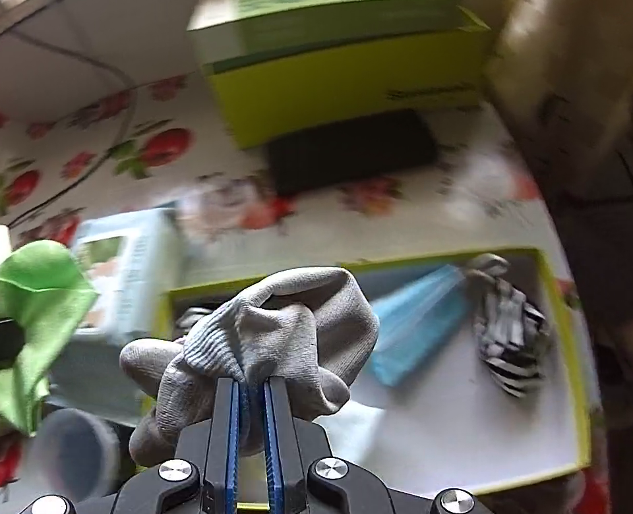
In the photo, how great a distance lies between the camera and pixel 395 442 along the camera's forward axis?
235mm

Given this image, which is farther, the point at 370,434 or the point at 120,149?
the point at 120,149

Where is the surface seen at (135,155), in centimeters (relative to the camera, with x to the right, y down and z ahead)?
(-21.6, -12.8, 44.8)

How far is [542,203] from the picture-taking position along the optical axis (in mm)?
314

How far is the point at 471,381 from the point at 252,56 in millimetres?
312

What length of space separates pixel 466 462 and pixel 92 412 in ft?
0.86

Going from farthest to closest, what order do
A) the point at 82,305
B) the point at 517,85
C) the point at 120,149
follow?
the point at 120,149 > the point at 517,85 > the point at 82,305

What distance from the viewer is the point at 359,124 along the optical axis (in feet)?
1.29

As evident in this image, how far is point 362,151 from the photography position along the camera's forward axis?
1.219 feet

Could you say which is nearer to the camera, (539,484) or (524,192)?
(539,484)

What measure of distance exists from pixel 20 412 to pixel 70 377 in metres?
0.14

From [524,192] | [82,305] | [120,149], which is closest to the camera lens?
[82,305]

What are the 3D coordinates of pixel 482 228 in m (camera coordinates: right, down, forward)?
(0.138, -0.025, 0.317)

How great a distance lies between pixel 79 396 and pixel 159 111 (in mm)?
391

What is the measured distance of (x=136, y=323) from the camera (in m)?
0.25

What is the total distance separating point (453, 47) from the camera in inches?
13.38

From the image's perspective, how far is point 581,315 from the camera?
0.834 ft

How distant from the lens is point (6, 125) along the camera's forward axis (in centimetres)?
50.4

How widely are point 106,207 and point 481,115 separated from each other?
1.380 feet

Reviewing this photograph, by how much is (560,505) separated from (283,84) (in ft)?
1.33

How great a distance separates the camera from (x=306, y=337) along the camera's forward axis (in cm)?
12.5

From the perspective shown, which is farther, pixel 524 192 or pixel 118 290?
pixel 524 192

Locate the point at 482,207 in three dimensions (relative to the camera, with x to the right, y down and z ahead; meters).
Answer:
(0.144, -0.043, 0.328)
